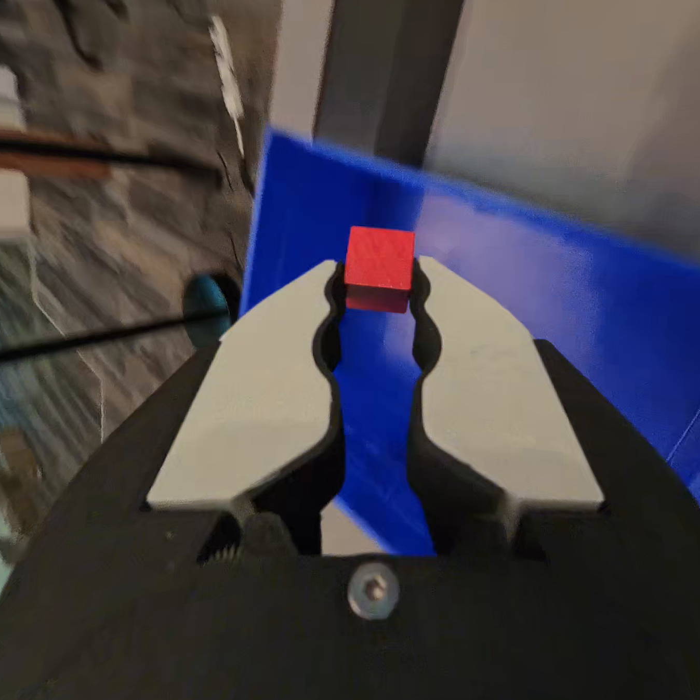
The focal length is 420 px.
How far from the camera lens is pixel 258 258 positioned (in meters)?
0.30

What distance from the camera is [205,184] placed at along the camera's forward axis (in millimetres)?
1714

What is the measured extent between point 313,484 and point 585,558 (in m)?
0.04

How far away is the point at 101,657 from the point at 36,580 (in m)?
0.02

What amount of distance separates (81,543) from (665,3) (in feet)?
1.01

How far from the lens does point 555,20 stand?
0.708 ft

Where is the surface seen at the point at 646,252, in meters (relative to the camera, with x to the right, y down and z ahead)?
(0.109, -0.036, 0.142)

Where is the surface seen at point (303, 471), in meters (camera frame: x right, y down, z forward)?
(-0.007, 0.019, 0.071)

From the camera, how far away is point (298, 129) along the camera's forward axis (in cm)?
36.8

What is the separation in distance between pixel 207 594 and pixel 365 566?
0.02 meters

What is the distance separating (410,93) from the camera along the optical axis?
28.7 centimetres

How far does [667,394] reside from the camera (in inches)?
9.20

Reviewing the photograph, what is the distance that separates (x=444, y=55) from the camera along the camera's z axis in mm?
263

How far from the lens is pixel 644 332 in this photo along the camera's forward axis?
0.23 metres

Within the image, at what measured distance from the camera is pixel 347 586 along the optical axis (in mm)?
54

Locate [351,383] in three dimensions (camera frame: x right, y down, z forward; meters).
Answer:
(0.003, 0.028, 0.391)
